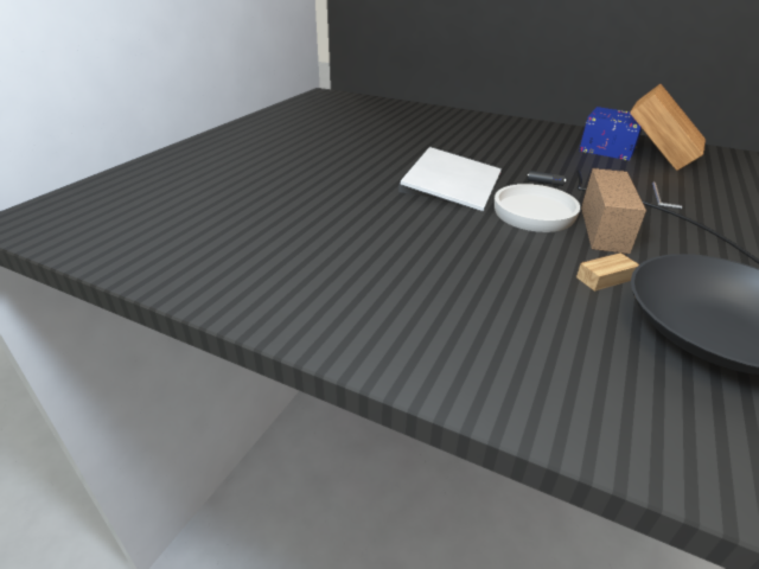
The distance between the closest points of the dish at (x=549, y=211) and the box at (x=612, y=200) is 9 millimeters.
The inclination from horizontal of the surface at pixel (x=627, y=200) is 0 deg.
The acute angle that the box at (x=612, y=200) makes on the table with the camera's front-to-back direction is 12 deg.
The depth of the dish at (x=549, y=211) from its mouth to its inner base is 13 millimeters.
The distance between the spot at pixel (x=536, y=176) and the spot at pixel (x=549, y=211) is 100 millimeters.
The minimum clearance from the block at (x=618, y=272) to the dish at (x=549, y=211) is 84 millimeters.
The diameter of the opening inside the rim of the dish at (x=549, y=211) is 95 millimeters.
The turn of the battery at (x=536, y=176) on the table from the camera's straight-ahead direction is 70 deg.
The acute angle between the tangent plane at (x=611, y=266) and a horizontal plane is 1 deg.
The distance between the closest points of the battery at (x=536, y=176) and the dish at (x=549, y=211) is 47 millimeters.
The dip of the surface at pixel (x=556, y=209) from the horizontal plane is 1 deg.
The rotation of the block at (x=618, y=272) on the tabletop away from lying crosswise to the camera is 23 deg.
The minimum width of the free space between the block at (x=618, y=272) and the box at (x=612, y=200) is 32 millimeters.
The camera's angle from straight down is 55 deg.
